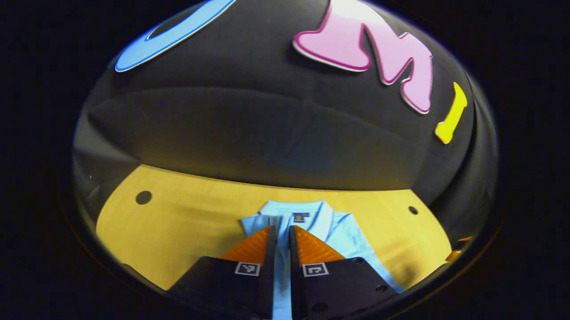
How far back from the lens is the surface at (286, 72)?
15.1 centimeters.

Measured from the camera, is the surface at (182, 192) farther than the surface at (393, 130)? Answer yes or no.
Yes.

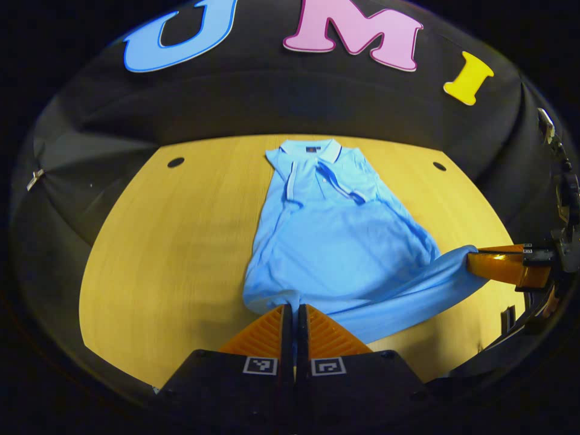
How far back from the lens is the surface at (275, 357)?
7.0 centimeters.

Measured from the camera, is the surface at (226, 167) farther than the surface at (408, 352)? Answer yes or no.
Yes.

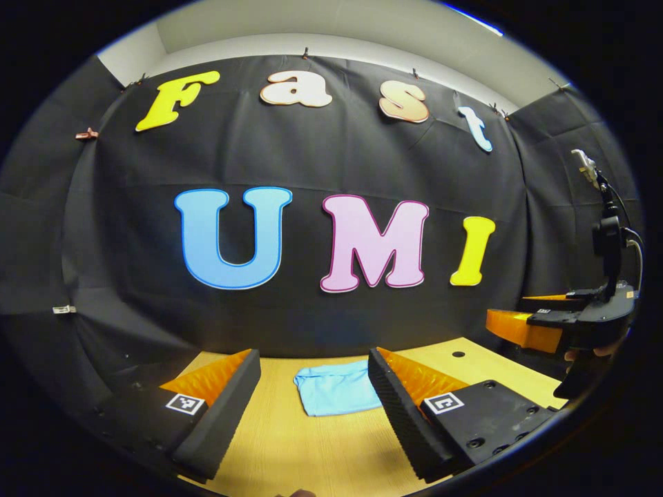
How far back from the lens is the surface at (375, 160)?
62.7 centimeters.

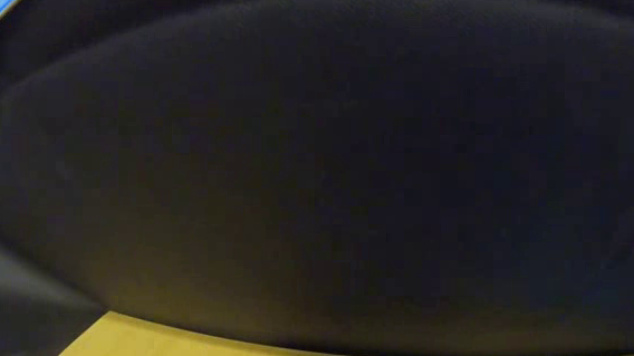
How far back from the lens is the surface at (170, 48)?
13.0 centimeters.

